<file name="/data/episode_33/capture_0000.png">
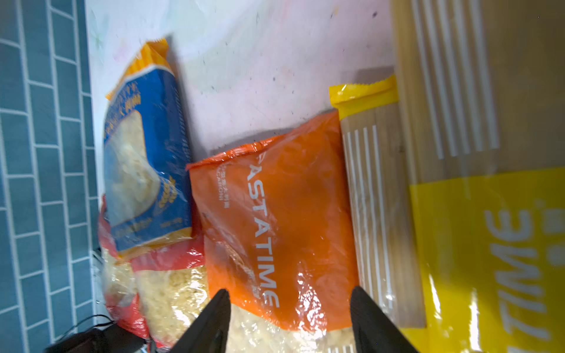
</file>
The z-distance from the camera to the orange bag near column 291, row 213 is 154 mm.
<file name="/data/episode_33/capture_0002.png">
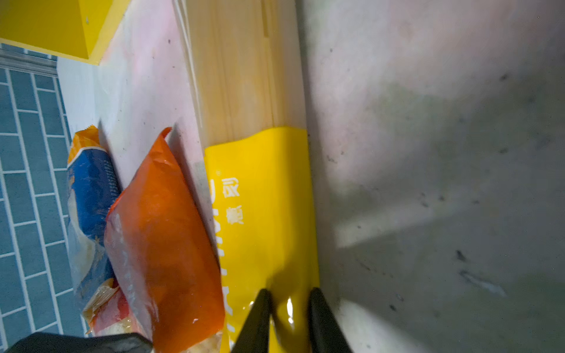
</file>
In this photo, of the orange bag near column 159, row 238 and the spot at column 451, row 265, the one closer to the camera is the spot at column 451, row 265.
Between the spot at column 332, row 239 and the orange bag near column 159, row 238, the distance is 132 mm.
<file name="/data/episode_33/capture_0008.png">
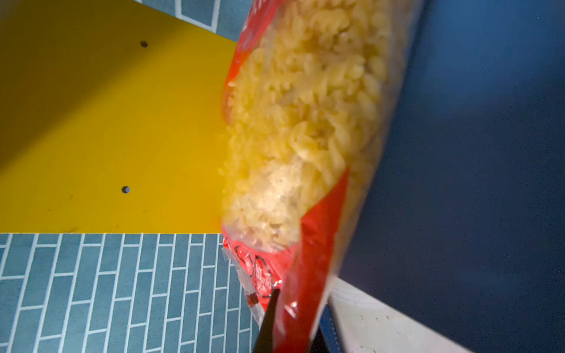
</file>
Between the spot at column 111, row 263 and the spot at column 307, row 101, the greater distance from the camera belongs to the spot at column 111, row 263.
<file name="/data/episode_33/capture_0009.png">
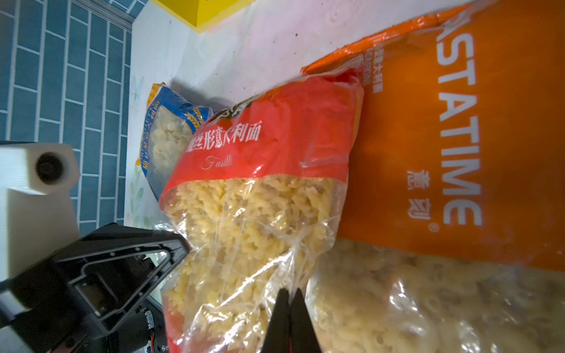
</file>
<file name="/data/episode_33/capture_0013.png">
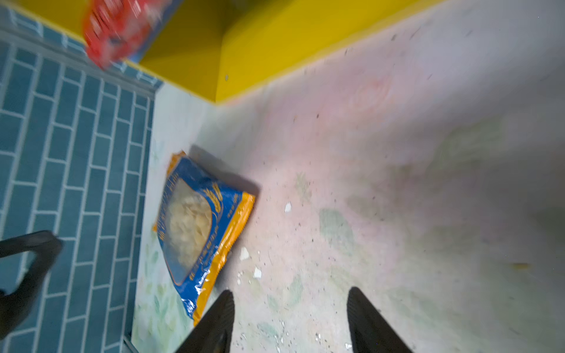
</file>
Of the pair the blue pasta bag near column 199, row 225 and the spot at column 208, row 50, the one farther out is the spot at column 208, row 50.
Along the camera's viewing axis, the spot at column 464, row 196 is 139 mm out.
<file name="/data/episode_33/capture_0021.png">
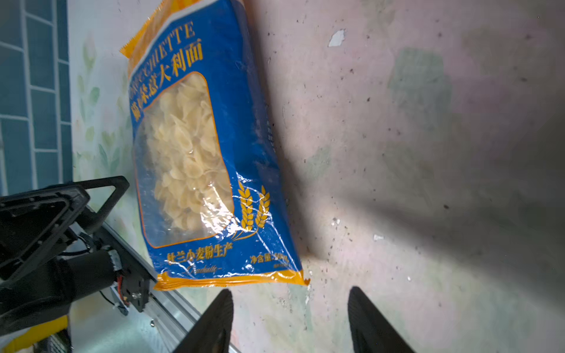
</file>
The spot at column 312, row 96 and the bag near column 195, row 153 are 105 mm apart.
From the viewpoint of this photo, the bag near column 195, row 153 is 166 mm away.
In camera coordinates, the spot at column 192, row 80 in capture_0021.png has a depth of 159 mm.
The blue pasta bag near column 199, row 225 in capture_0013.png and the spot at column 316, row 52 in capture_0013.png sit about 273 mm from each other.
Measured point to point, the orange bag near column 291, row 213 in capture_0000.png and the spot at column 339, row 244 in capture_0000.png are 41 mm apart.
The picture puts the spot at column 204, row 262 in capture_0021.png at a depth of 178 mm.
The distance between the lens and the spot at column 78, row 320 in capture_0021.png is 533 mm.
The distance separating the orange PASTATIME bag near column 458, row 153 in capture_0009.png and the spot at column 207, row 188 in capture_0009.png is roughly 156 mm.
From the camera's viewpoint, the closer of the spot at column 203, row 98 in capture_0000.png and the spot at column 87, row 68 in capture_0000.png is the spot at column 203, row 98 in capture_0000.png.
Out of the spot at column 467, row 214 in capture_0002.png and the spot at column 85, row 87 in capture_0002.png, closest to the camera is the spot at column 467, row 214 in capture_0002.png.
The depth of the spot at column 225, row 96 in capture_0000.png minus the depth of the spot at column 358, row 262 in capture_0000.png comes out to 93 mm.
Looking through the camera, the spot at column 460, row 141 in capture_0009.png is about 106 mm away.
